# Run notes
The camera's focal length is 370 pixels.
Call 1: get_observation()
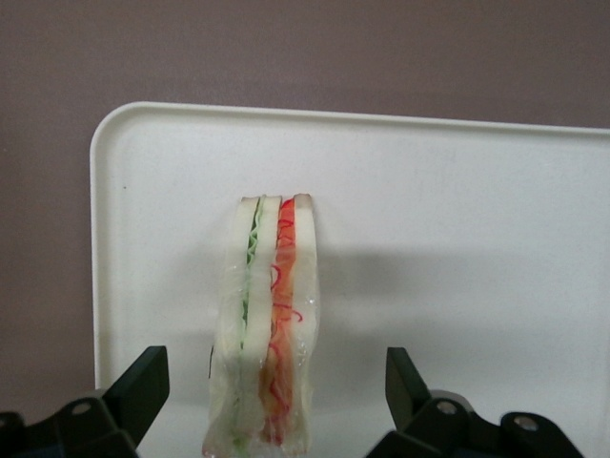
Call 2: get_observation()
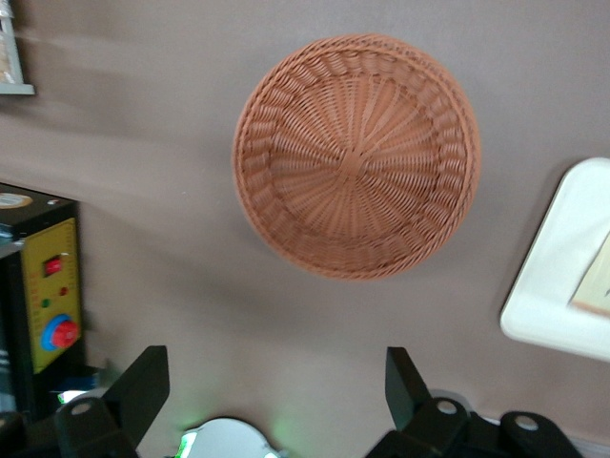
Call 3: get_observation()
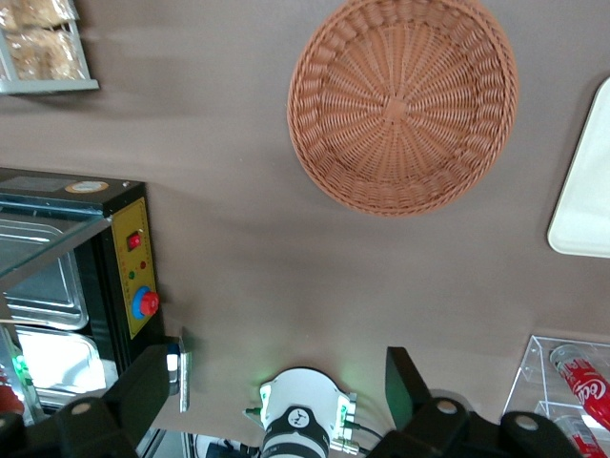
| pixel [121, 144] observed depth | 0.613 meters |
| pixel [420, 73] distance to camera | 0.498 meters |
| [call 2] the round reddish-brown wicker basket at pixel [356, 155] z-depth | 0.473 meters |
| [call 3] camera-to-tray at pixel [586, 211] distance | 0.553 meters |
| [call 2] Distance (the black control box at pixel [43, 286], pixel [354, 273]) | 0.449 meters |
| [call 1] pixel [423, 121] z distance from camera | 0.240 meters |
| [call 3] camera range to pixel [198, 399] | 0.834 meters |
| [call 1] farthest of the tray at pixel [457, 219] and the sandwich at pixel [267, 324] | The tray |
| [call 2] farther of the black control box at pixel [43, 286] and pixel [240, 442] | Pixel [240, 442] |
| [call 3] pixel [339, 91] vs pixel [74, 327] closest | Pixel [339, 91] |
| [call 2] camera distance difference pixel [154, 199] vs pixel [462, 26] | 0.135 meters |
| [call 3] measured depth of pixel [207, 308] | 0.727 meters |
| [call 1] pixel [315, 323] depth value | 0.172 meters |
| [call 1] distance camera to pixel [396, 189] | 0.248 meters |
